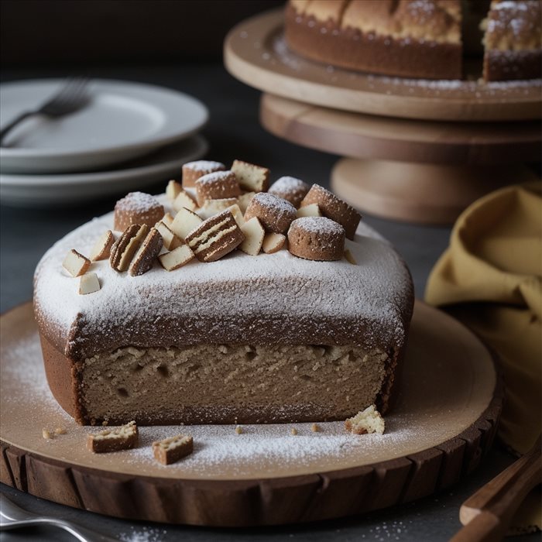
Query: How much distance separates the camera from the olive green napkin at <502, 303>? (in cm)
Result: 74.2 centimetres
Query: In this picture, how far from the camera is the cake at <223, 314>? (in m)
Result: 0.597 metres
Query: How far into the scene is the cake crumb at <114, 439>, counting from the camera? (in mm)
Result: 581 millimetres
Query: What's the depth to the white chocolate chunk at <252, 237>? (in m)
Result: 0.613 metres
